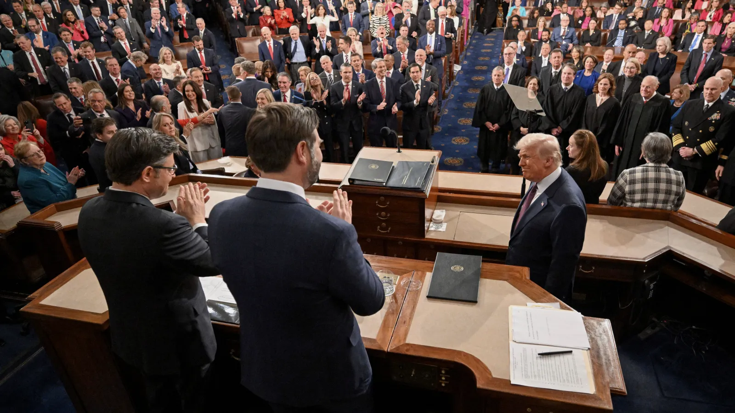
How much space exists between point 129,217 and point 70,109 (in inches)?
182

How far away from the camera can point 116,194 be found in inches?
67.2

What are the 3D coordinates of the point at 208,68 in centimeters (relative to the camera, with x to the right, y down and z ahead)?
(-270, -235, 793)

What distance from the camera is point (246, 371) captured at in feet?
5.10

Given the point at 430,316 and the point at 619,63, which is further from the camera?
the point at 619,63

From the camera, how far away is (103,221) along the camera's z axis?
170 centimetres

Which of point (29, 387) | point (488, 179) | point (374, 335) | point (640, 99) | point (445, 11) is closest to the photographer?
point (374, 335)

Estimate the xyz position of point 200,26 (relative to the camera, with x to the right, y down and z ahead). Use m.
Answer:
(-3.18, -3.43, 8.89)

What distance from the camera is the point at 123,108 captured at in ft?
17.7

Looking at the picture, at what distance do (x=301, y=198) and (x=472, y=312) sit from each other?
1.03 metres

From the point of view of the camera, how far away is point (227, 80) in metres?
10.2

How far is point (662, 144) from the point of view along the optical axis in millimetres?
3211

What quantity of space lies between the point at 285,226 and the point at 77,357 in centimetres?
180

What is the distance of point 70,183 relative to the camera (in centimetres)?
407

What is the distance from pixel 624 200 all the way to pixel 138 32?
9144 millimetres

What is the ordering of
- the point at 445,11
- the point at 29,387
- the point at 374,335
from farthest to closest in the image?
the point at 445,11 > the point at 29,387 > the point at 374,335

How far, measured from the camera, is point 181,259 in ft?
5.64

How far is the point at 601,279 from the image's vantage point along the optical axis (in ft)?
10.00

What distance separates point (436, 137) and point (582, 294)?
4.08 meters

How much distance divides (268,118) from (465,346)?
1.15 meters

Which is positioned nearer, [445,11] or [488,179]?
[488,179]

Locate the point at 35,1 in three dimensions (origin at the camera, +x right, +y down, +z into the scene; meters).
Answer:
(-6.44, -3.99, 9.04)

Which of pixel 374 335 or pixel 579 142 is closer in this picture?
pixel 374 335
